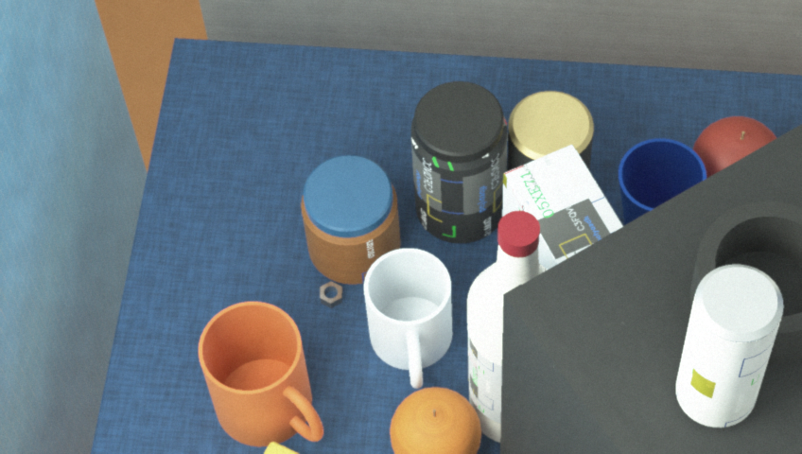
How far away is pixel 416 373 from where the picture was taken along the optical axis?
1.503 meters

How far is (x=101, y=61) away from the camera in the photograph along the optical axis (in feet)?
5.863

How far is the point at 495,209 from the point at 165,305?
30.6cm

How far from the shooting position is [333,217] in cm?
154.3

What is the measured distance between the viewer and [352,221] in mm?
1540

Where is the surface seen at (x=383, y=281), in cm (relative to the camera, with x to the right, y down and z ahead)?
(-1.5, 4.7, 156.3)

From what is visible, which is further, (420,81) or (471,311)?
(420,81)

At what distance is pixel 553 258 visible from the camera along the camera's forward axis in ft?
4.685

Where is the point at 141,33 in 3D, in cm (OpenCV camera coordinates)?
(-42.2, -31.5, 293.6)

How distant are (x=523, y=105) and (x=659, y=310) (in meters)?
0.384

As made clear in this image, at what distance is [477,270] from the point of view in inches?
63.82

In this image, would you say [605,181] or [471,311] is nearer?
[471,311]

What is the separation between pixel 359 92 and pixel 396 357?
29.5 cm

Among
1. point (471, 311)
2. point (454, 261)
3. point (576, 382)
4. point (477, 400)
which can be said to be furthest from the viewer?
point (454, 261)

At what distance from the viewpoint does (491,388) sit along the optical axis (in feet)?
4.760

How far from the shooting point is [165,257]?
5.382 feet

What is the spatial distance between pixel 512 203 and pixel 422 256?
0.101 meters
